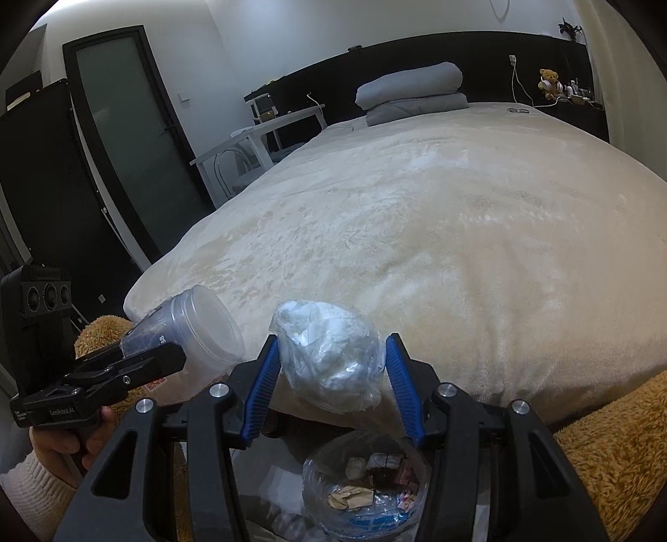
**Question:** Work out how much farther the lined bin at (368, 488) lies from the camera than the crumpled plastic bag at (330, 357) does.
**Answer:** 32.9 centimeters

**Question:** i need the depth for pixel (528, 382)
**Answer:** 16.0 centimeters

**Question:** Pixel (153, 156) or pixel (351, 328): which one is nearer the camera?
**Answer:** pixel (351, 328)

**Question:** Less than 71 centimeters between the lens and pixel (300, 208)? (Y/N)
**Answer:** Y

**Question:** I'd like the distance from the camera to pixel (352, 67).
**Answer:** 154.4 centimeters

**Question:** Tell me if pixel (372, 378) is beyond 4.9 centimeters from the camera. (Y/N)
**Answer:** Y

**Question:** Work out how far pixel (306, 92) is from the camera's viewpoint.
**Answer:** 178.4 centimeters

